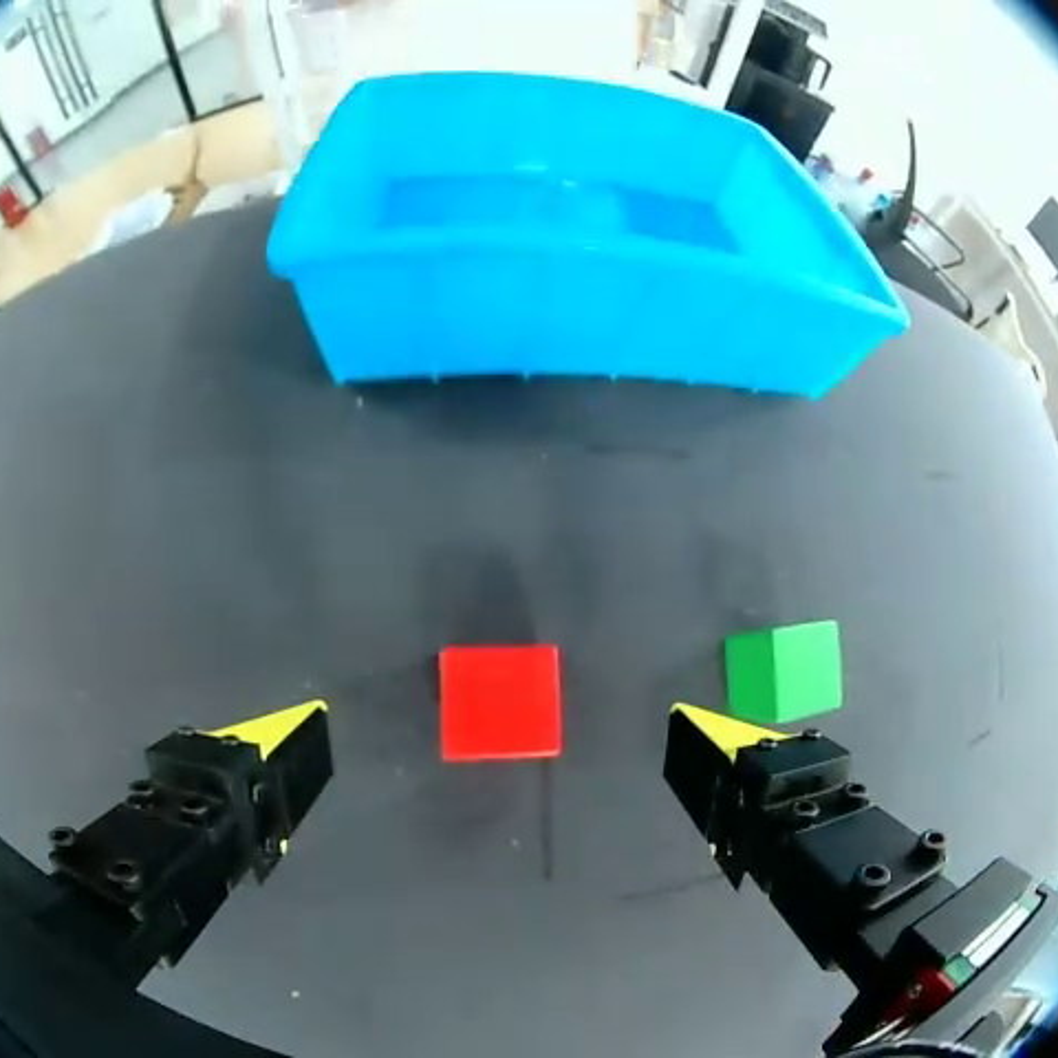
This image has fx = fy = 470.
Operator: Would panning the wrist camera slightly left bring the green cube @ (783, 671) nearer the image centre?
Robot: No.
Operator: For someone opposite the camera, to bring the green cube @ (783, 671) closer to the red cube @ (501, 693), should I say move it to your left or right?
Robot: Right.
